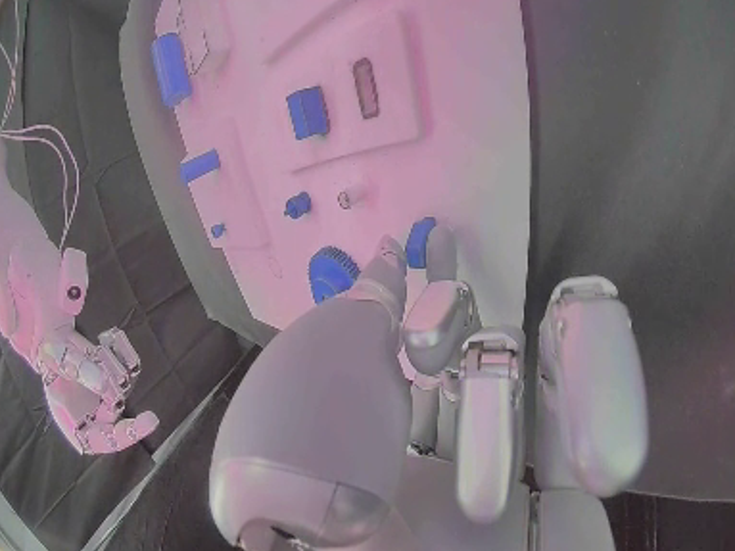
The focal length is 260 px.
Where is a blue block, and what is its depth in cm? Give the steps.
Location: (306, 108)
Edge pixels: (303, 91), (314, 134)
Size in the image = √((314 − 303)² + (134 − 91)²) = 44 px
Actual size ≈ 2.1 cm
Depth = focal length × actual size / size in the image = 260 × 2.1 / 44 = 12.4 cm
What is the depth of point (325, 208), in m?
0.182
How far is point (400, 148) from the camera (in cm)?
12.9
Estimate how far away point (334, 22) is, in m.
0.106
